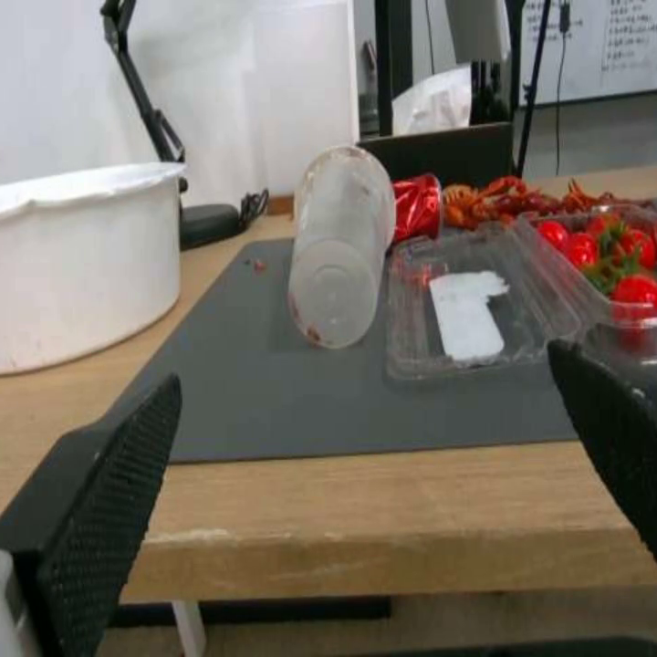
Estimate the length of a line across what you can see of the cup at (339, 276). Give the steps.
Actual size ≈ 14.3 cm
Edges: (335, 348), (349, 147)
Apparent size = √((349 - 335)² + (348 - 147)²) = 201 px
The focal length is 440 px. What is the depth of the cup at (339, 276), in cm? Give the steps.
Distance from the camera = focal length · actual size / apparent size = 440 · 14.3 / 201 = 31.3 cm
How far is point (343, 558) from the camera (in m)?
0.176
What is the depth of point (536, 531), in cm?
16.4
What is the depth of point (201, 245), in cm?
61.8
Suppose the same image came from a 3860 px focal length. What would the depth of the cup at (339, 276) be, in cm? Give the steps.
Distance from the camera = focal length · actual size / apparent size = 3860 · 14.3 / 201 = 274.6 cm
